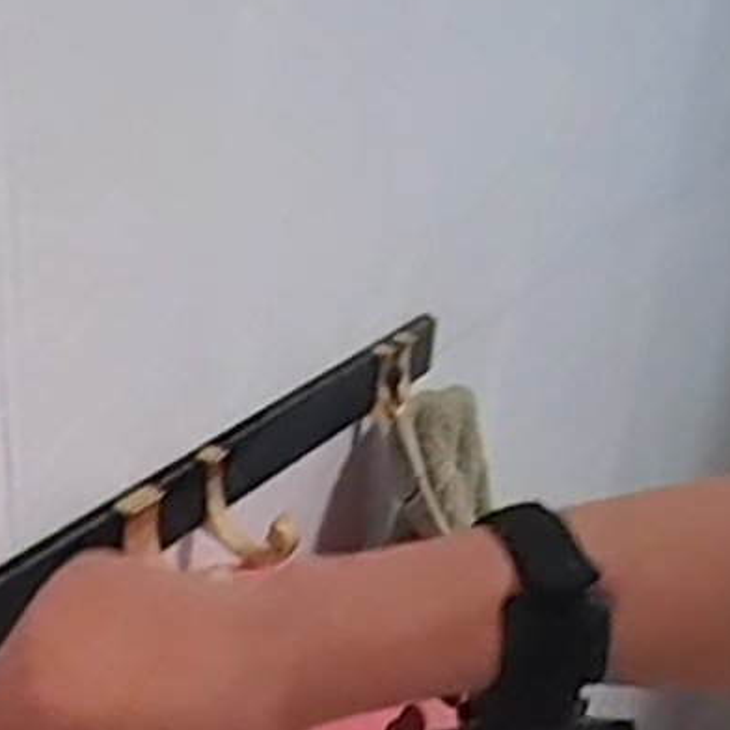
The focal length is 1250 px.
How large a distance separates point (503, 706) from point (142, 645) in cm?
12.2

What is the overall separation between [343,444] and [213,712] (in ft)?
0.96

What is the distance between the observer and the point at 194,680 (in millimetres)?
379

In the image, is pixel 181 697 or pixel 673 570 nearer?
pixel 181 697

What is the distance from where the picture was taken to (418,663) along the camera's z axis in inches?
15.65

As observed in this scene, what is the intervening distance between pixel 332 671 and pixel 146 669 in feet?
0.19

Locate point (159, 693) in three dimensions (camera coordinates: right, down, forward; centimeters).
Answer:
(-6.4, 10.1, 37.7)

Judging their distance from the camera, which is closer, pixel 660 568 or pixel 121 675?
pixel 121 675

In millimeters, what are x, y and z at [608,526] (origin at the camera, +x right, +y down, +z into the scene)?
(83, 55, 427)

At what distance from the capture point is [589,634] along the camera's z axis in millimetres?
400

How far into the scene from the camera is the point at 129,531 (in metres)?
0.49

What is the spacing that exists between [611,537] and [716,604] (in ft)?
0.14

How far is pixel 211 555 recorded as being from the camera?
1.807 ft

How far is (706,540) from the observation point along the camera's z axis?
16.38 inches

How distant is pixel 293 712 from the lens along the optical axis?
15.32 inches

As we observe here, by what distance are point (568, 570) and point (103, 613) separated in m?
0.15

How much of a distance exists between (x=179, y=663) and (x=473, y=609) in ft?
0.32

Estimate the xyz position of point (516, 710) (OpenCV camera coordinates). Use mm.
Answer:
(51, 115, 410)

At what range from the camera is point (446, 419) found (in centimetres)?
64.9

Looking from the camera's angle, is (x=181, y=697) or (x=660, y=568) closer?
(x=181, y=697)

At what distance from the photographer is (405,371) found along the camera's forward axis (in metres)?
0.67
